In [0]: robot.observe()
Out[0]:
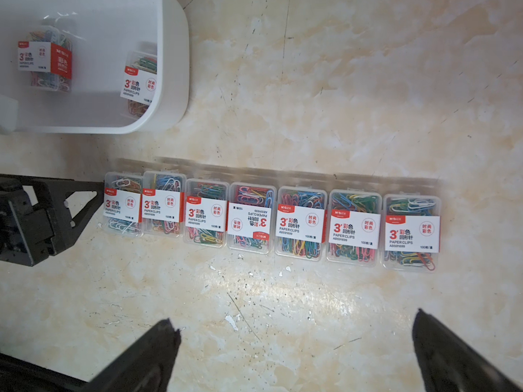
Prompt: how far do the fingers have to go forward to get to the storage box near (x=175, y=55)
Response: 8.6 inches

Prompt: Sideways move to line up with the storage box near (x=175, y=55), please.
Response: Left 4.9 inches

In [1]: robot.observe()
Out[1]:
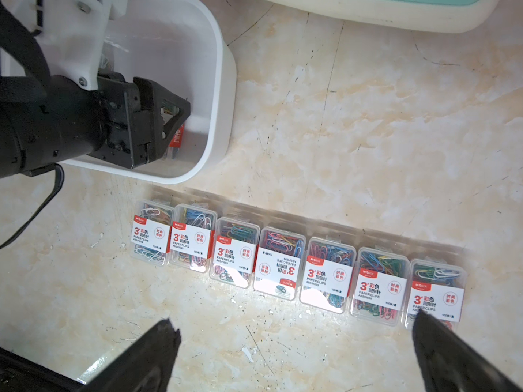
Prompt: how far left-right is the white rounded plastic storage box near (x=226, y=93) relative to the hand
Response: Left 2.8 inches

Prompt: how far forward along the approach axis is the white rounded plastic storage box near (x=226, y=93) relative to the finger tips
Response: 7.9 inches

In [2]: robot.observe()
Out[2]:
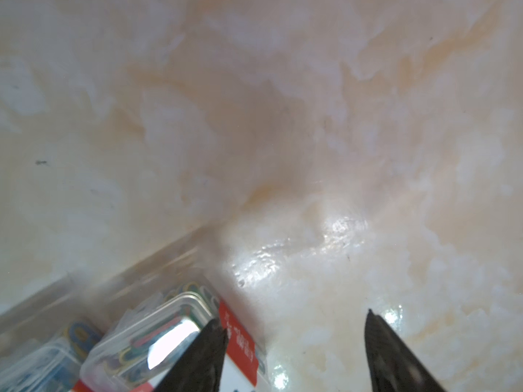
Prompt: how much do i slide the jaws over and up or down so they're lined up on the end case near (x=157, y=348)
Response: Left 2.2 inches, then down 0.4 inches

